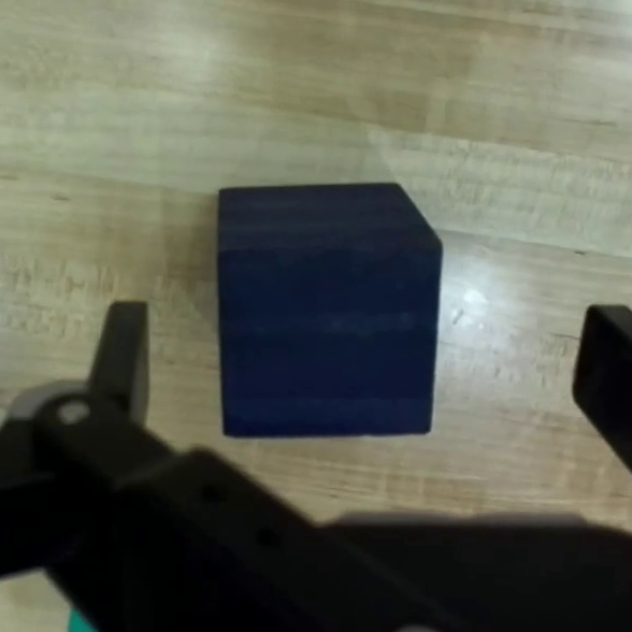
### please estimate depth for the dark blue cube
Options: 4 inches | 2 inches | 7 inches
7 inches

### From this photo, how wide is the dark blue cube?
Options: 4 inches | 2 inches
2 inches

